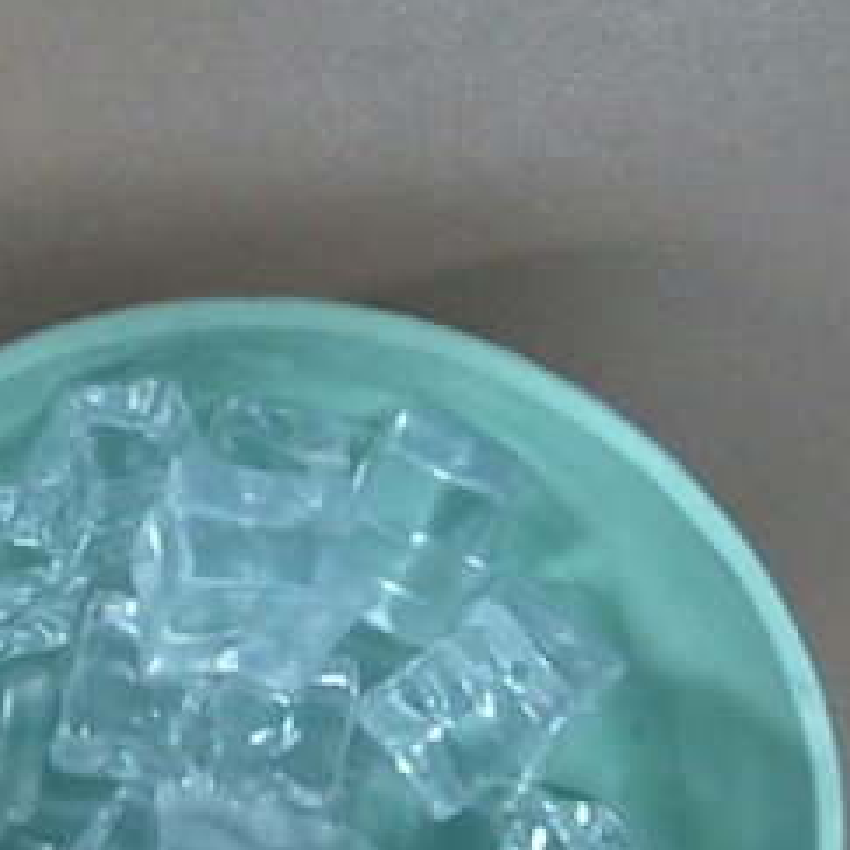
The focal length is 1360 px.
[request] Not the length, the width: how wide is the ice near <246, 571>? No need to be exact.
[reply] 0.03 m
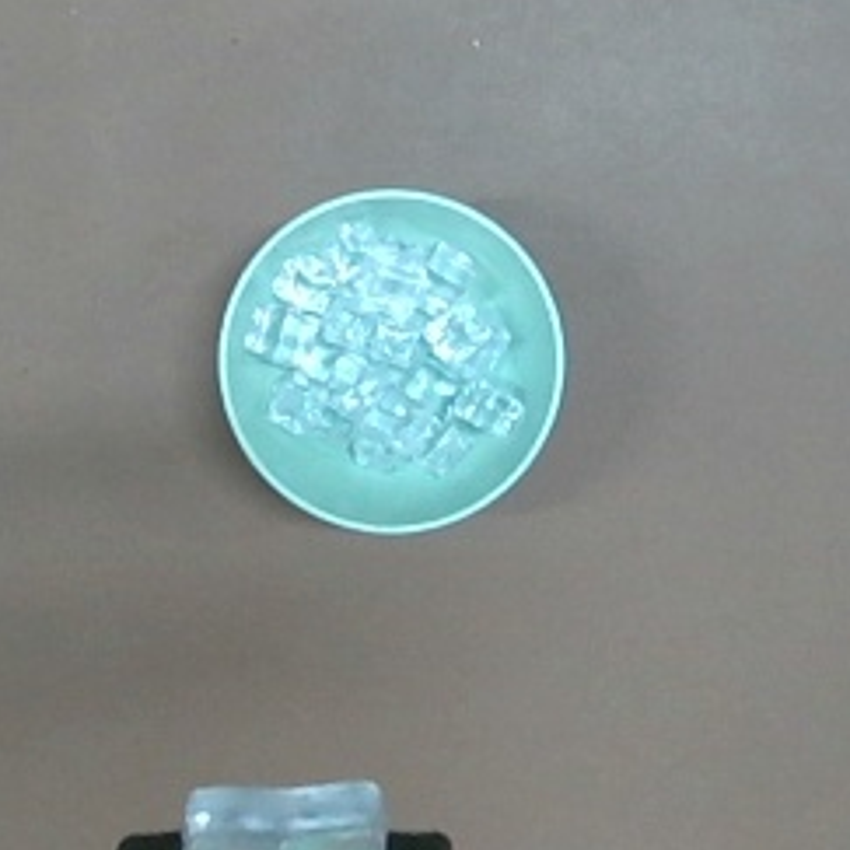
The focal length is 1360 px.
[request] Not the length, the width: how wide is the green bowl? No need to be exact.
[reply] 0.13 m
